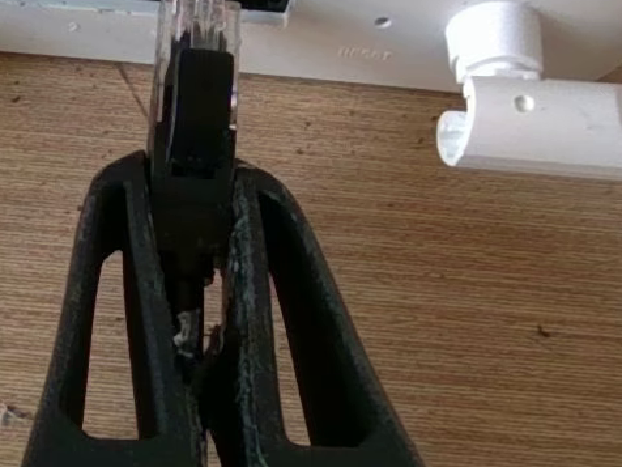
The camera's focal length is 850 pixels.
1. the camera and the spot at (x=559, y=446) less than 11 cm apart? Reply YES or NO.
NO
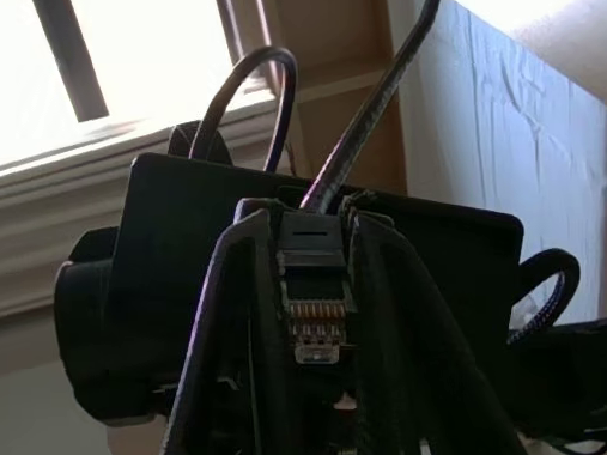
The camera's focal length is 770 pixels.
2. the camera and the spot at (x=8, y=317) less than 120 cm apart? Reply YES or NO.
NO
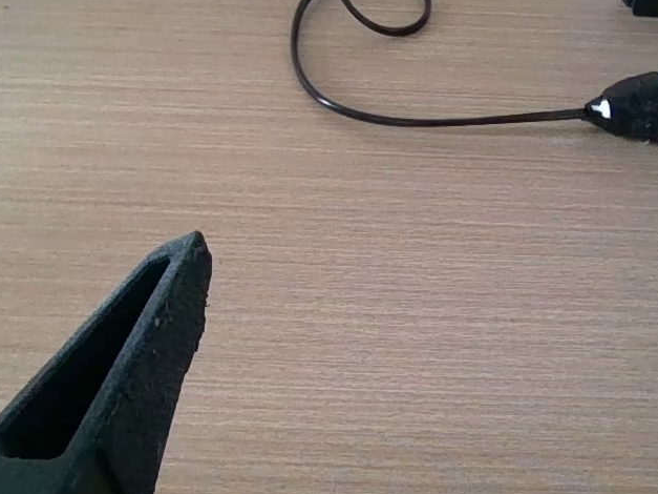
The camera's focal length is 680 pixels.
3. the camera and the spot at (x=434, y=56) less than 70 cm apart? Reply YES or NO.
YES
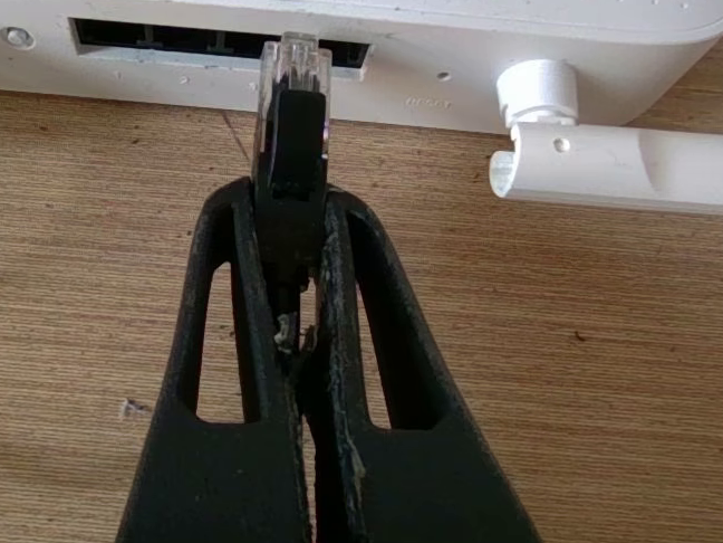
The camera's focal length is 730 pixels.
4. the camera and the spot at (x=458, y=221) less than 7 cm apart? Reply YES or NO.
NO
